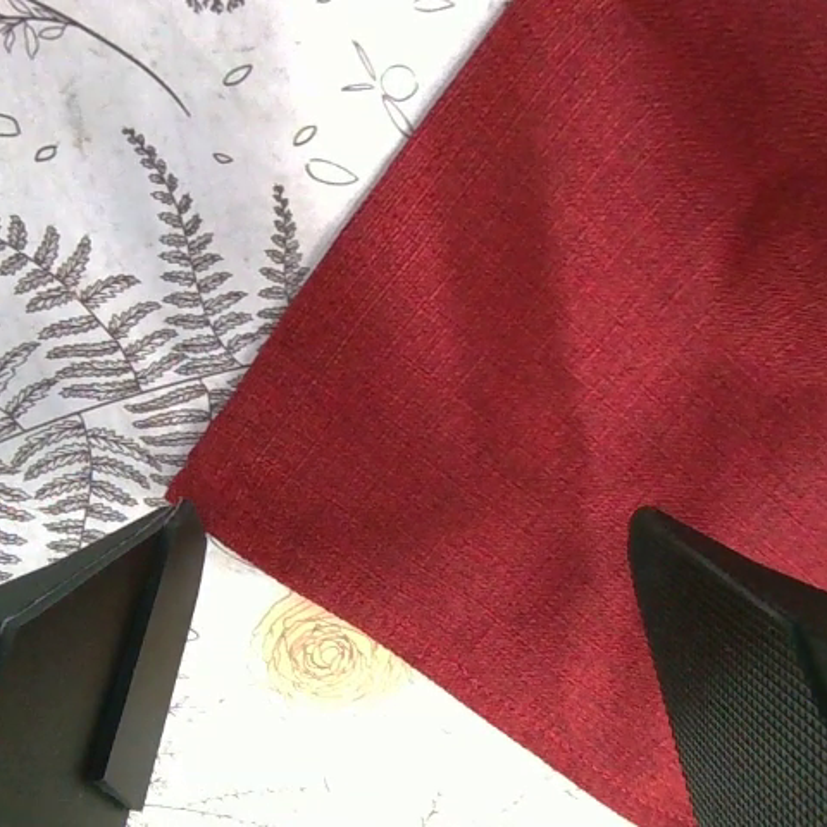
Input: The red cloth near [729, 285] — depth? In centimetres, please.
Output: Its depth is about 16 centimeters.
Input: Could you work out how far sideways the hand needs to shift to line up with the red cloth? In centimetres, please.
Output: Estimate: 7 centimeters to the right.
